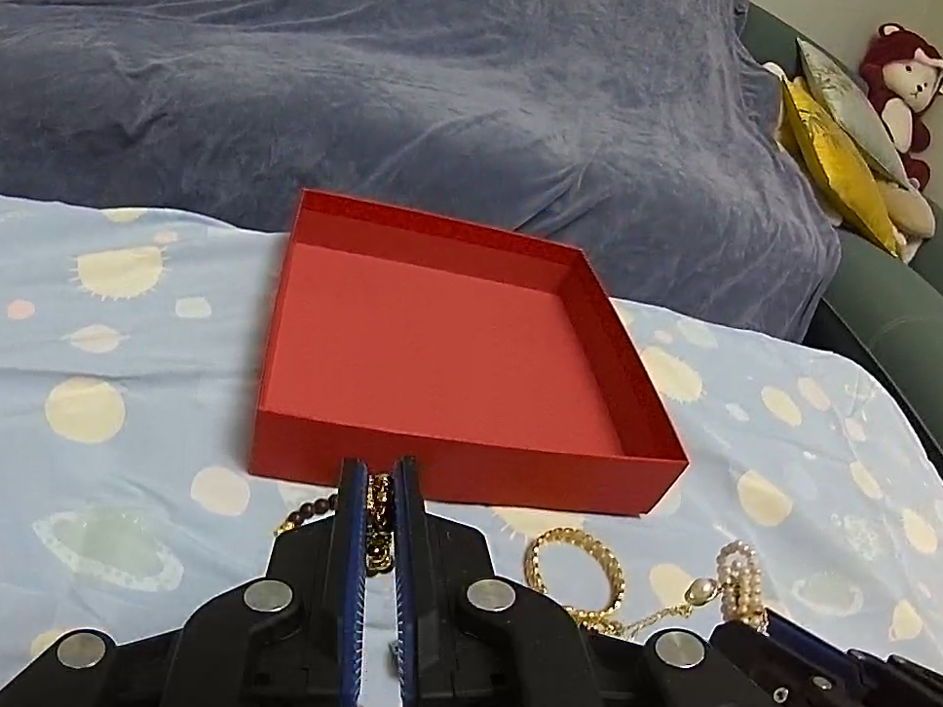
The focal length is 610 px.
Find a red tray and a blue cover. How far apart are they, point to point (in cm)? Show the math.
Red tray: pixel (477, 349), depth ≈ 42.8 cm
Blue cover: pixel (272, 11), depth ≈ 105.3 cm
Difference in the image plane ≈ 70.0 cm
Depth difference = 105.3 - 42.8 = 62.5 cm
Distance = sqrt(difference in the image plane^2 + depth difference^2) = sqrt(70.0^2 + 62.5^2) = 93.8 cm
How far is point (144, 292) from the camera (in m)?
0.38
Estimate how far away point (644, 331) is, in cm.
52.3
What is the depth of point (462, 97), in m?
0.95
